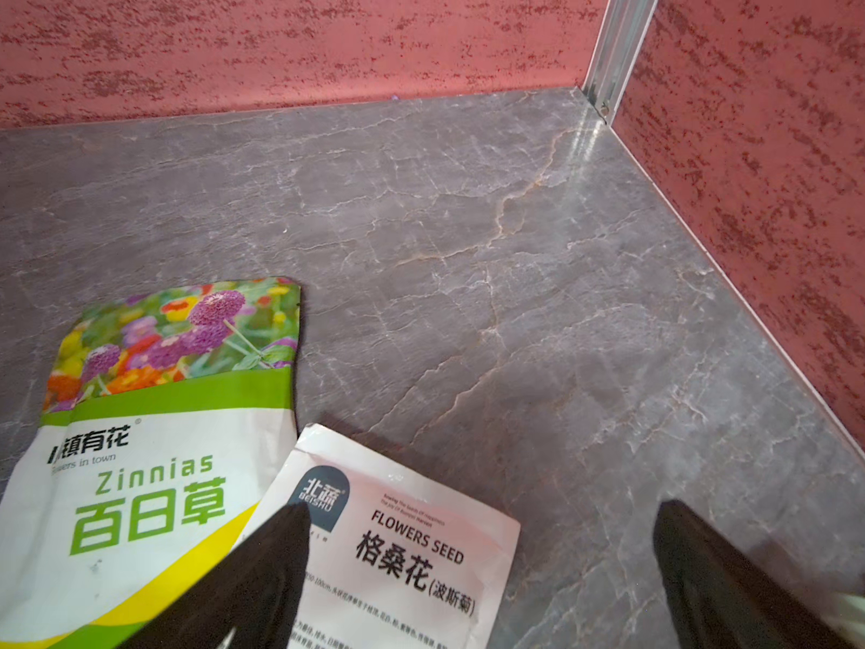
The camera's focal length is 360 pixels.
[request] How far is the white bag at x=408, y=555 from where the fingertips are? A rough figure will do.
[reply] 0.08 meters away.
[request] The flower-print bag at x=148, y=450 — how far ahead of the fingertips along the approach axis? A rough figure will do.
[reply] Looks like 0.06 meters.
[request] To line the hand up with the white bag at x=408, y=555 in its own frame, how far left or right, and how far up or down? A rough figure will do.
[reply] The sideways and vertical offset from the gripper's axis to the white bag at x=408, y=555 is 0.03 meters to the left and 0.06 meters down.
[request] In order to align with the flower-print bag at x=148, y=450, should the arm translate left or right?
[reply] For the flower-print bag at x=148, y=450, it's left.
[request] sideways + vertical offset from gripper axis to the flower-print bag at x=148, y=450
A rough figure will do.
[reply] Move 0.15 meters to the left and 0.04 meters down.
